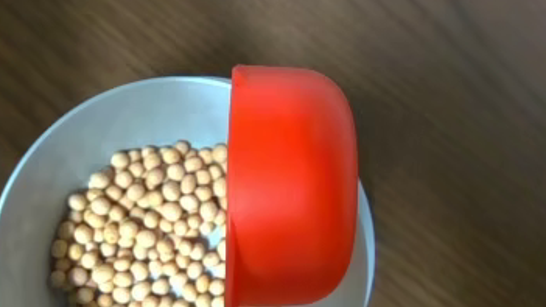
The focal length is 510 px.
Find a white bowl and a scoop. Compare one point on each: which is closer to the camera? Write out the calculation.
White bowl: at (154, 111), depth ≈ 18.1 cm
Scoop: at (293, 139), depth ≈ 9.9 cm
Comparison: 9.9 < 18.1
Closer to the camera: scoop
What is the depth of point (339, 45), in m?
0.271
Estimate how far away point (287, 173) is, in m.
0.097
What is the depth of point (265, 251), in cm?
9.8
